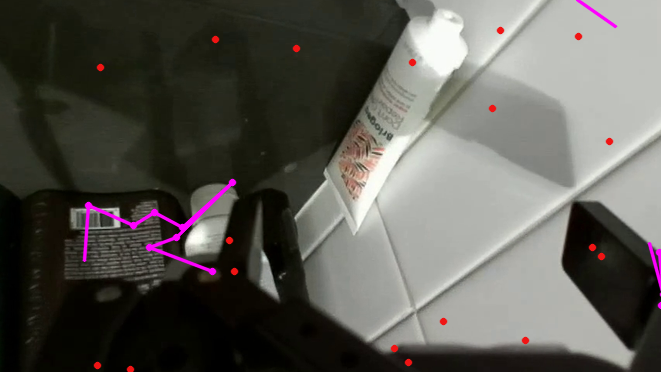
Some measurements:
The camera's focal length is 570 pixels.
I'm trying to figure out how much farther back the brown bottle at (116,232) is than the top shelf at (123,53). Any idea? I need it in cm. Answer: 6.6 cm.
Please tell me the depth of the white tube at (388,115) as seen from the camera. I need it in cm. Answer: 26.7 cm.
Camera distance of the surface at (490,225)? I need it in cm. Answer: 24.4 cm.
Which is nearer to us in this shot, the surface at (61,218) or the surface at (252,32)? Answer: The surface at (252,32).
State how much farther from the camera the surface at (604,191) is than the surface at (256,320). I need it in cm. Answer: 10.8 cm.
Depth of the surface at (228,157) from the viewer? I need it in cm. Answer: 31.2 cm.
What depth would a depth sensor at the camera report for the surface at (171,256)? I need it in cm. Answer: 30.5 cm.
